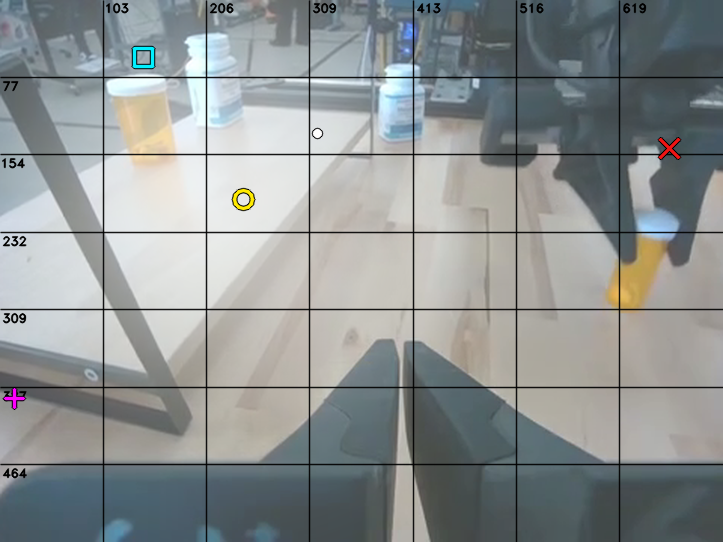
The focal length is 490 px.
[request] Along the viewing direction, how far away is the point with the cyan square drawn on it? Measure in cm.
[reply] 348.5 centimeters.
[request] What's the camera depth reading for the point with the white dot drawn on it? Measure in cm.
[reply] 54.5 centimeters.
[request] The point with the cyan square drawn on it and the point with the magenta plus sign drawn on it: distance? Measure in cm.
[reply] 381.2 centimeters.
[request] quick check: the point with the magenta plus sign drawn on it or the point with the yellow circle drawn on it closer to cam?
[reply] The point with the magenta plus sign drawn on it.
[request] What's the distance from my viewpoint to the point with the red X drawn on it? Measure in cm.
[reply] 29.7 centimeters.
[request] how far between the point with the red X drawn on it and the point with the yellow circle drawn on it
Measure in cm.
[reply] 31.2 centimeters.
